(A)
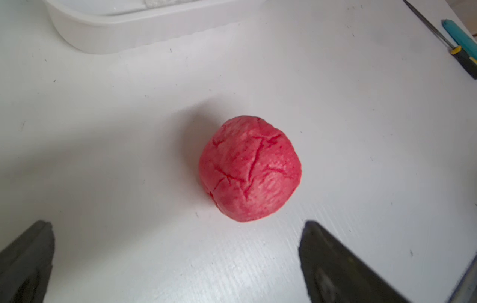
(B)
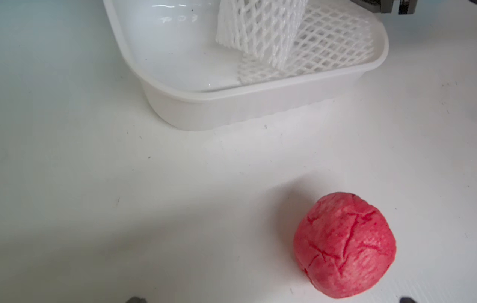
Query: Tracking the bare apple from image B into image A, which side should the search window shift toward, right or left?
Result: left
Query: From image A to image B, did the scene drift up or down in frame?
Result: down
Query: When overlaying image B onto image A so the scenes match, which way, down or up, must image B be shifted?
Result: up
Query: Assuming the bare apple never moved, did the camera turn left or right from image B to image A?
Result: right
